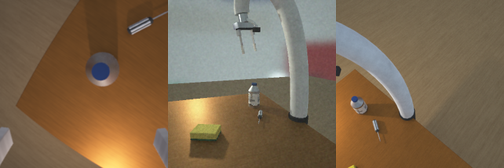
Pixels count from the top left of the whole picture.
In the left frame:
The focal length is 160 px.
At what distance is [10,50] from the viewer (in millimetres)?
1190

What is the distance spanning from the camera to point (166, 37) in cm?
36.1

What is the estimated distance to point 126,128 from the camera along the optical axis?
1.379 feet

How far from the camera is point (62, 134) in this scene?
0.46 metres

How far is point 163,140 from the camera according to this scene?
0.09 metres

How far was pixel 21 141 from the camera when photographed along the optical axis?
52.25 inches

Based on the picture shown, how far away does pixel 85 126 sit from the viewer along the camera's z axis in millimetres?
439

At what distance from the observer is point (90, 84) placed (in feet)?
1.36

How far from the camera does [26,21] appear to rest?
3.693 feet

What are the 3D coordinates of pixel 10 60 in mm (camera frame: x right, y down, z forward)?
(-587, -188, 1204)
